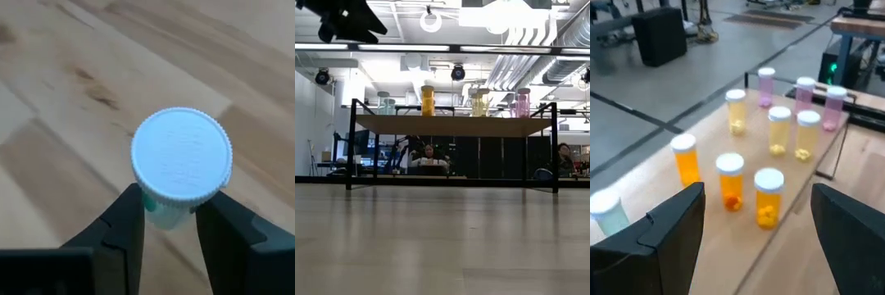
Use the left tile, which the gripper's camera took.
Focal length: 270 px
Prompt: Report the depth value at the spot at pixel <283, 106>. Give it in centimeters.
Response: 16 centimeters

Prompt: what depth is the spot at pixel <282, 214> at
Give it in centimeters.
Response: 14 centimeters

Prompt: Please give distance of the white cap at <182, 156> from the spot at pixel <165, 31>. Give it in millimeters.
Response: 162 millimeters

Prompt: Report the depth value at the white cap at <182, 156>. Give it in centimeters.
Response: 7 centimeters

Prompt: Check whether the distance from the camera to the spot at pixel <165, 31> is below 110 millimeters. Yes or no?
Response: No

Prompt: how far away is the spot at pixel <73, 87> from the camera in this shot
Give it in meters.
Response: 0.20 meters

